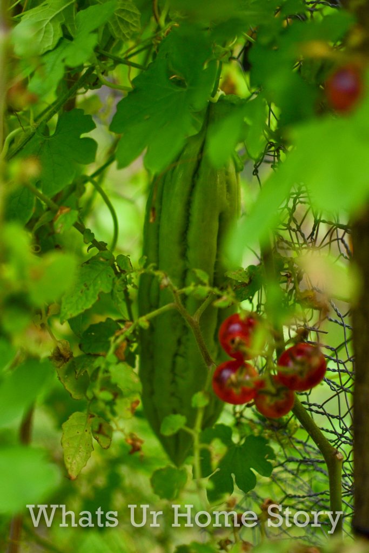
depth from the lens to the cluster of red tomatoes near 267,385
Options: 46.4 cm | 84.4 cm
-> 46.4 cm
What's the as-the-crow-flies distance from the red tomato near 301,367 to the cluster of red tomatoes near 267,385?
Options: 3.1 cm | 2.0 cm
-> 2.0 cm
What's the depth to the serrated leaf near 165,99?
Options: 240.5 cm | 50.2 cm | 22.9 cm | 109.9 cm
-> 50.2 cm
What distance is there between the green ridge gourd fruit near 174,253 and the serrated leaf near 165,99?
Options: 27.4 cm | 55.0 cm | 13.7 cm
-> 13.7 cm
